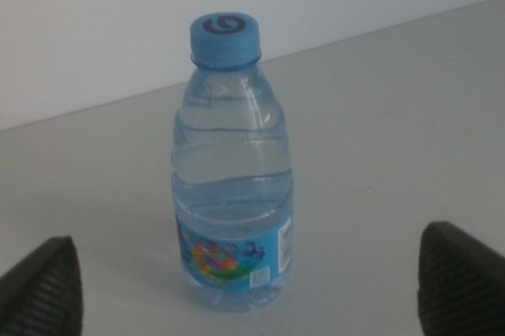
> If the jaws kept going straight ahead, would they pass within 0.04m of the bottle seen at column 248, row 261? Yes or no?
no
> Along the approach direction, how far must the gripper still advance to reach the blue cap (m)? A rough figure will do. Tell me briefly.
0.14m along the approach axis.
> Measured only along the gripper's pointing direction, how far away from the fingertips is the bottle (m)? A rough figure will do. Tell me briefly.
0.14m from the fingertips.
